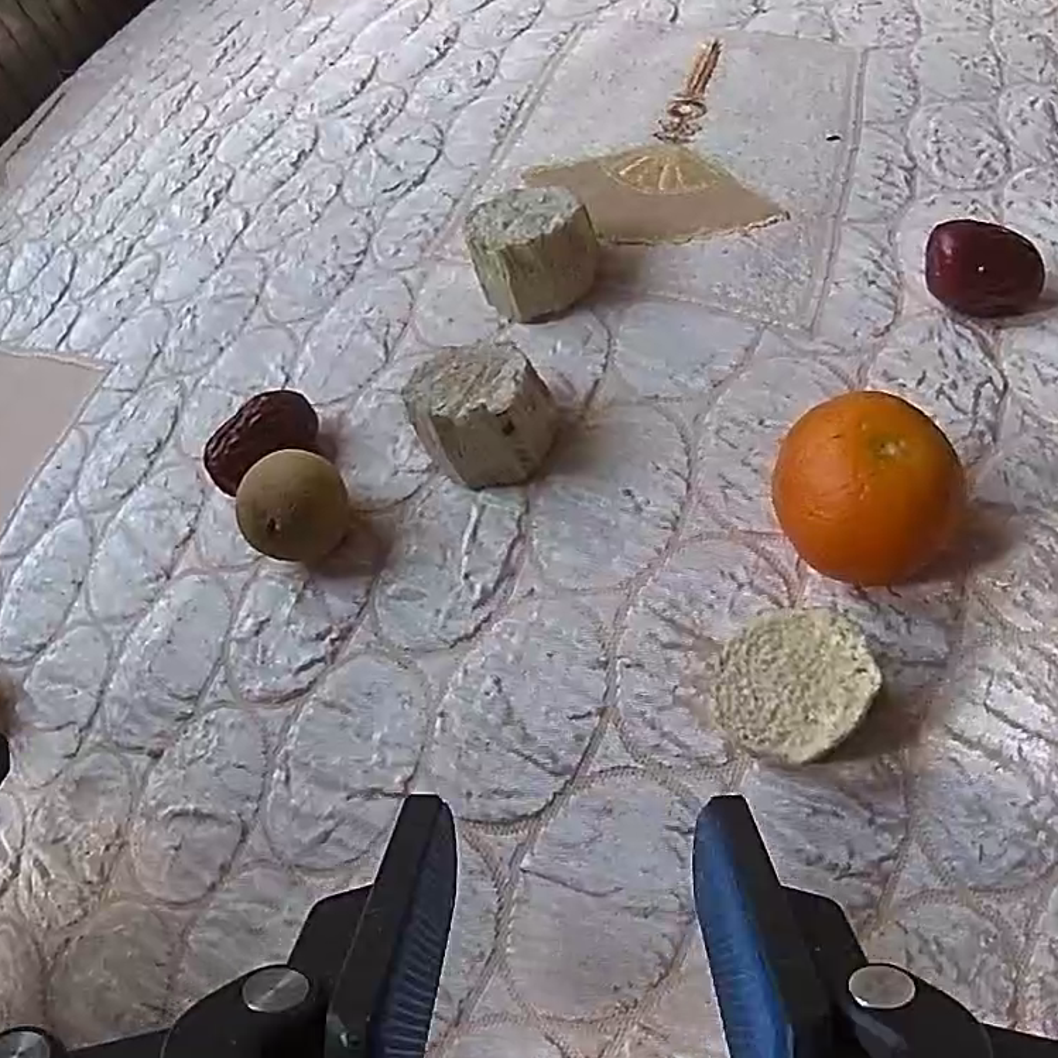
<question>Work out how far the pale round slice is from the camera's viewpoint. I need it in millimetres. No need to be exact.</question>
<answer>~135mm</answer>
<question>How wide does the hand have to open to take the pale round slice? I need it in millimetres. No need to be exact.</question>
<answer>~27mm</answer>
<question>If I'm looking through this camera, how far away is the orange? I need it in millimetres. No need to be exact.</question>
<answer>~135mm</answer>
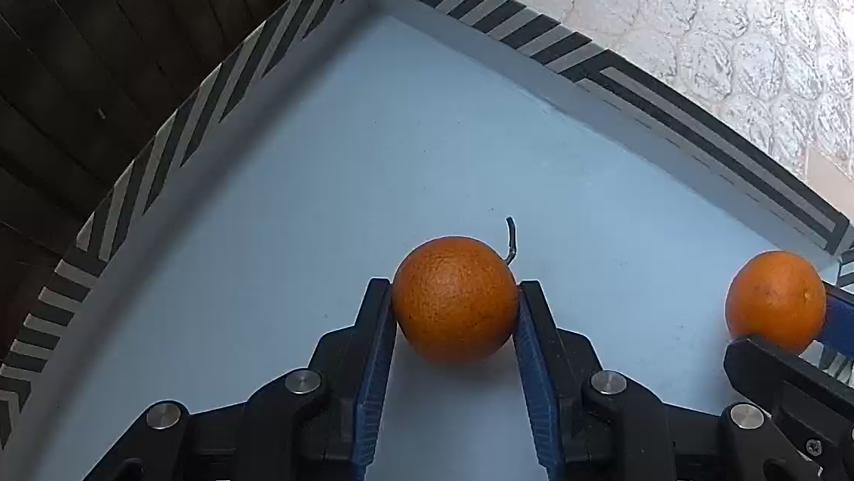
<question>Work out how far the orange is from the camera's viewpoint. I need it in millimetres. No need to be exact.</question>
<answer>~102mm</answer>
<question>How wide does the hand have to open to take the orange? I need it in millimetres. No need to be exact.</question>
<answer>~30mm</answer>
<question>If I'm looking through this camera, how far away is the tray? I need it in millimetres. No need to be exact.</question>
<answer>~147mm</answer>
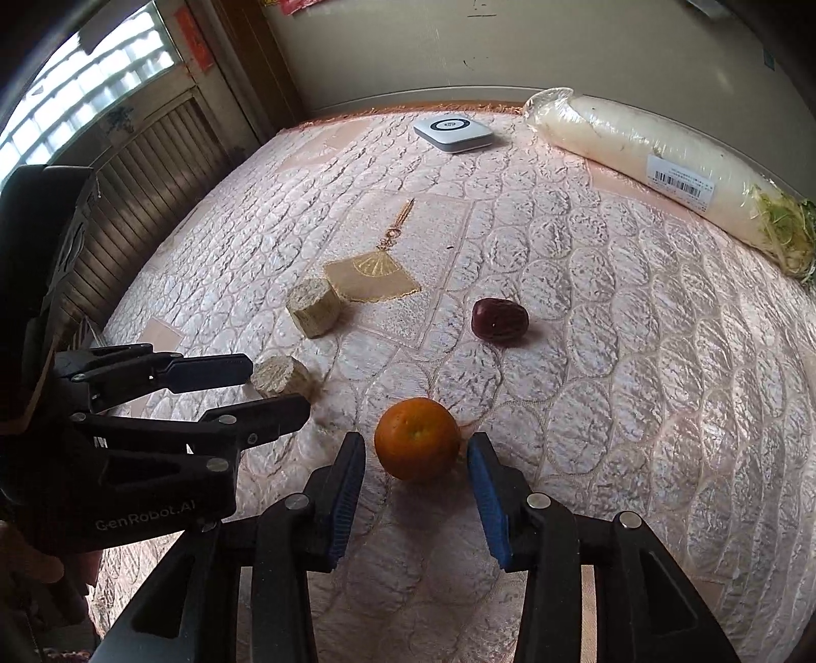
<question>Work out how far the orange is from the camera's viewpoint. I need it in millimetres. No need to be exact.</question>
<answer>~112mm</answer>
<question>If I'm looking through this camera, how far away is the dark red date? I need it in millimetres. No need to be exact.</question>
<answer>~140mm</answer>
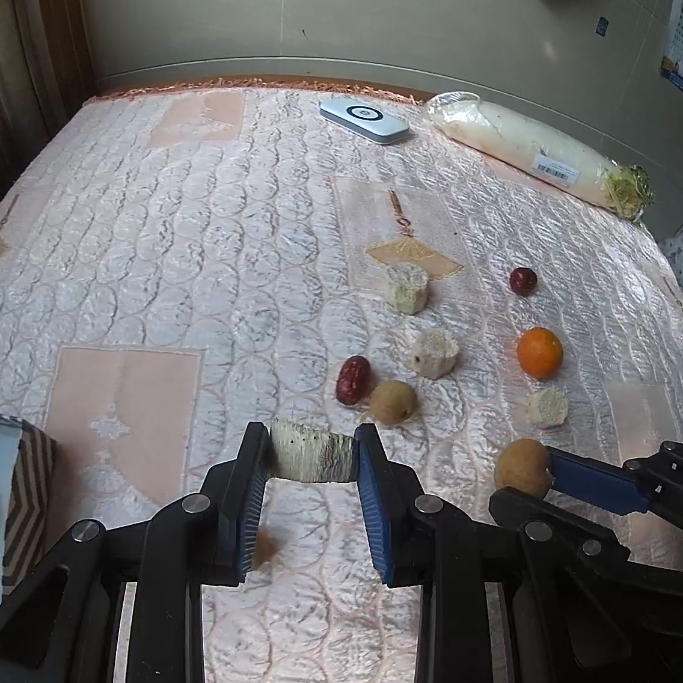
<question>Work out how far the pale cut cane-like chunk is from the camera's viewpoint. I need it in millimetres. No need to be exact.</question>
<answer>~104mm</answer>
